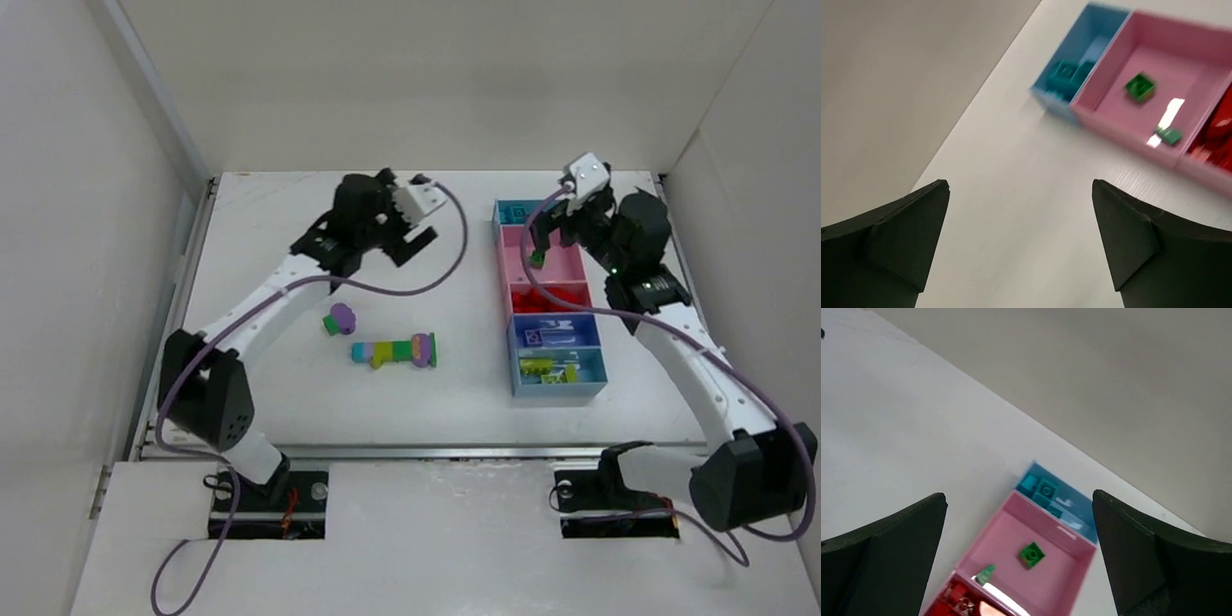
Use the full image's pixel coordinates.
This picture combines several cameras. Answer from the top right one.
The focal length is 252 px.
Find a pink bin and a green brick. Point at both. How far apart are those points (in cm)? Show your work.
Pink bin: pixel (1184, 73), depth: about 36.6 cm
Green brick: pixel (1140, 87), depth: about 37.1 cm
Offset in the image plane: about 6.6 cm
Depth offset = 37.1 - 36.6 = 0.5 cm
Distance = sqrt(offset in the image plane^2 + depth offset^2) = sqrt(6.6^2 + 0.5^2) = 6.6 cm
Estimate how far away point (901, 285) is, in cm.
9.5
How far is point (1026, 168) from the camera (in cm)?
43.0
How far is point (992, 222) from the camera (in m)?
0.426
